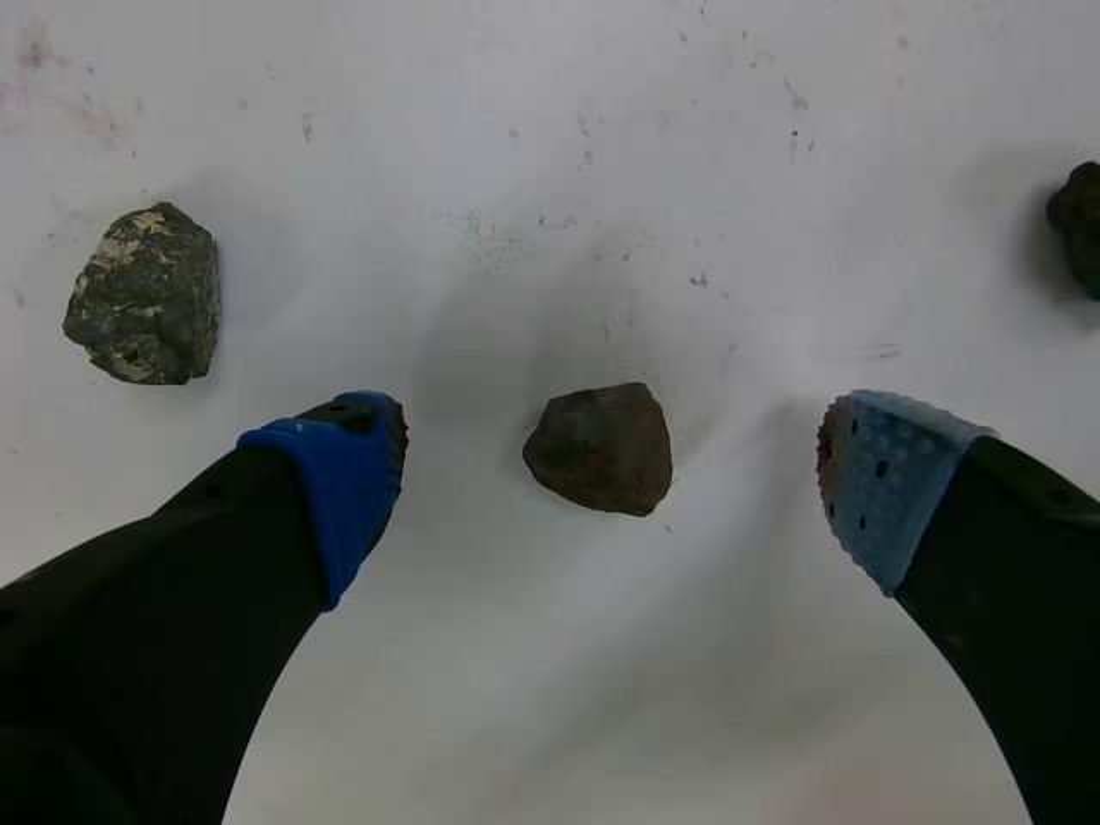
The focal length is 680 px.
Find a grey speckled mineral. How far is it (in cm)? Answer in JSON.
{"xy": [141, 293], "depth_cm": 9.8}
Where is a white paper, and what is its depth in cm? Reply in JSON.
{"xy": [568, 138], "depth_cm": 10.6}
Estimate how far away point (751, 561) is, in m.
0.138
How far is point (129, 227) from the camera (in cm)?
10.1
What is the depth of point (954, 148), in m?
0.107
